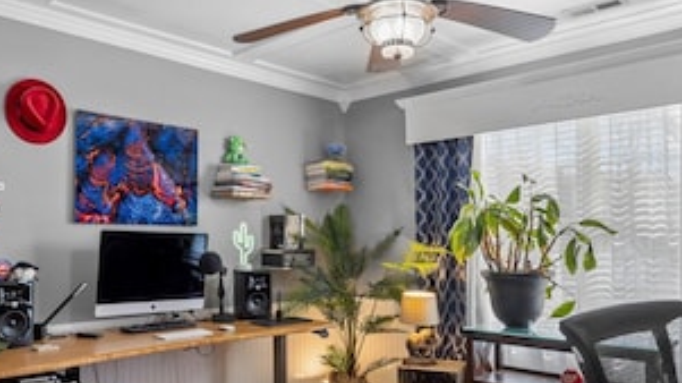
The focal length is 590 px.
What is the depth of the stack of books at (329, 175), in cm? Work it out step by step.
Endpoints: (304, 175), (354, 175)
Actual size ≈ 37.2 cm
Size in pixels = 354 − 304 = 50 px
Depth = focal length × actual size ÷ size in pixels = 590 × 37.2 ÷ 50 = 439.0 cm
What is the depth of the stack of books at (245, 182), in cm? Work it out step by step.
Endpoints: (211, 185), (273, 186)
Actual size ≈ 39.9 cm
Size in pixels = √((273 − 211)² + (186 − 185)²) = 62 px
Depth = focal length × actual size ÷ size in pixels = 590 × 39.9 ÷ 62 = 379.7 cm
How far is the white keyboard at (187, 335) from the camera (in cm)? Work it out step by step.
Endpoints: (157, 338), (212, 331)
Actual size ≈ 28.8 cm
Size in pixels = √((212 − 157)² + (338 − 331)²) = 55 px
Depth = focal length × actual size ÷ size in pixels = 590 × 28.8 ÷ 55 = 308.9 cm
